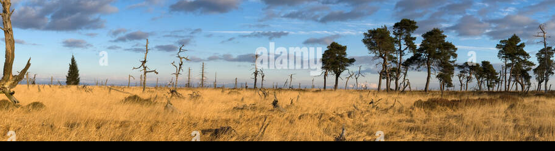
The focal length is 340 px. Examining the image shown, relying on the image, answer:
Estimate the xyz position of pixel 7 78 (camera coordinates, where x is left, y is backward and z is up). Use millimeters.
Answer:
(7507, -9714, -102)

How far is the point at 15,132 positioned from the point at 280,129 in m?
6.38

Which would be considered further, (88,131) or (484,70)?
(484,70)

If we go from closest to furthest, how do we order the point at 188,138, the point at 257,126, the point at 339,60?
the point at 188,138 → the point at 257,126 → the point at 339,60

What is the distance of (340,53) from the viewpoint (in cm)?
5906

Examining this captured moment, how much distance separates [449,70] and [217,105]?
130 feet

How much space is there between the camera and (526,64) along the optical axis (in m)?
52.0

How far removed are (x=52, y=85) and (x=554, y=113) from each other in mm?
55093

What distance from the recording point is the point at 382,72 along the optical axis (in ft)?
151

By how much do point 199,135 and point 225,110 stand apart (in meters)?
7.04

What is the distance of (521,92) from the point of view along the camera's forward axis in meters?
40.6

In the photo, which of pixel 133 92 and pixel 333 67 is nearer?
pixel 133 92

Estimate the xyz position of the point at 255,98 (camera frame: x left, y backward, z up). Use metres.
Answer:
(1.50, -23.82, -1.62)

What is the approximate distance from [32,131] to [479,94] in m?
42.5

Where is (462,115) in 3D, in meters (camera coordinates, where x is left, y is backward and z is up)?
(-7.22, -12.96, -1.57)

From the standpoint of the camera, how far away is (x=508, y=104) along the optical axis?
1734 centimetres

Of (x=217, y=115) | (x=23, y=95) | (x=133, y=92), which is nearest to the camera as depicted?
(x=217, y=115)

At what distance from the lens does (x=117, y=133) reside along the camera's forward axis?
8276mm

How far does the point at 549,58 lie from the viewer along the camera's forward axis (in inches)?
1866

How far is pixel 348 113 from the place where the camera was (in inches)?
544

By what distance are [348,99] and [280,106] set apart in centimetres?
780

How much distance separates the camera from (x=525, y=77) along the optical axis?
68.8m

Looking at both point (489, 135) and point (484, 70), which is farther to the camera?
point (484, 70)
